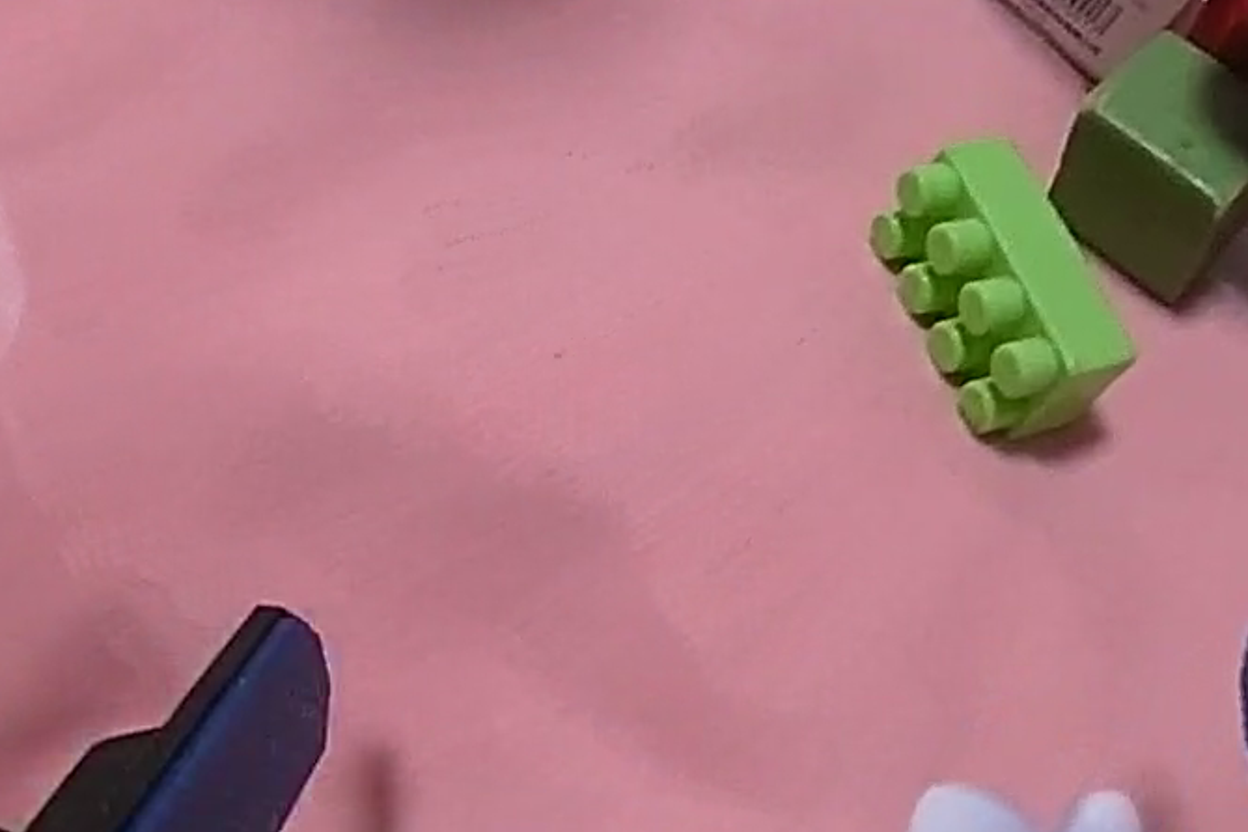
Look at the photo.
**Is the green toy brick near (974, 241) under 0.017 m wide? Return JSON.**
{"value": false}

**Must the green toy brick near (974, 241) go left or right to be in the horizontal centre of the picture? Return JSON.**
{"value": "left"}

